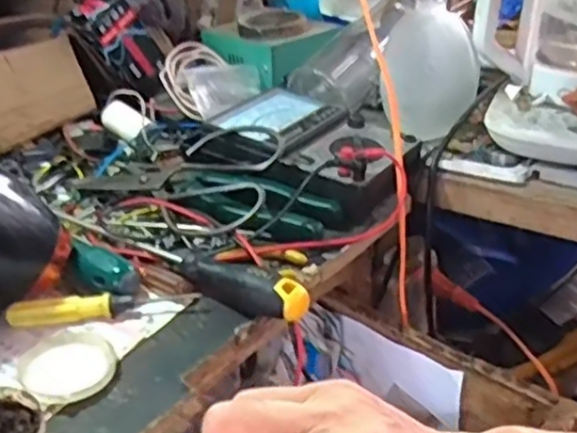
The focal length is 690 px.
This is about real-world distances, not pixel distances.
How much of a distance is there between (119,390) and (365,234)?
8.82 inches

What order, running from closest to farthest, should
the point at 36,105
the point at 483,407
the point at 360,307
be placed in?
the point at 483,407
the point at 360,307
the point at 36,105

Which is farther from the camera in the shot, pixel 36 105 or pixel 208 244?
pixel 36 105

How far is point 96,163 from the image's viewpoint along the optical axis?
65.0 centimetres

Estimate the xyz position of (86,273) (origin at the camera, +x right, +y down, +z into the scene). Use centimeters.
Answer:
(-13.9, 3.9, 47.3)

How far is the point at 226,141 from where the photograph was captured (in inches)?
22.97

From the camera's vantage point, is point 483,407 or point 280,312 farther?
point 483,407

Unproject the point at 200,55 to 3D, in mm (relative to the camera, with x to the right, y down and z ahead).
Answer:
(-95, -174, 740)

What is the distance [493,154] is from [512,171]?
0.03 metres

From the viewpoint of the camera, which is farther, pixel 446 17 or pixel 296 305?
pixel 446 17

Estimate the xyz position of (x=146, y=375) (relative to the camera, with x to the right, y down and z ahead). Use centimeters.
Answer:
(-8.5, 9.4, 40.9)

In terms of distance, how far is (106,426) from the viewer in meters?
0.38

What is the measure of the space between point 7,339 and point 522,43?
0.49m

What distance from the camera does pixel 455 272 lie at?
2.845ft

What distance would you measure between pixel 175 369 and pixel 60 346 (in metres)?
0.07

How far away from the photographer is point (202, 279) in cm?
46.5

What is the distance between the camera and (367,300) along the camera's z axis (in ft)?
2.03

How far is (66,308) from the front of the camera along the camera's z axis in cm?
45.0

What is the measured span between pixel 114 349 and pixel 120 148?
0.894 feet

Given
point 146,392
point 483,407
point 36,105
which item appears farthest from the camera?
point 36,105

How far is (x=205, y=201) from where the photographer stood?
54.5 centimetres

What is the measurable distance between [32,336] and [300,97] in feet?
1.10

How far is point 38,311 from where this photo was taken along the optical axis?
45.0 cm
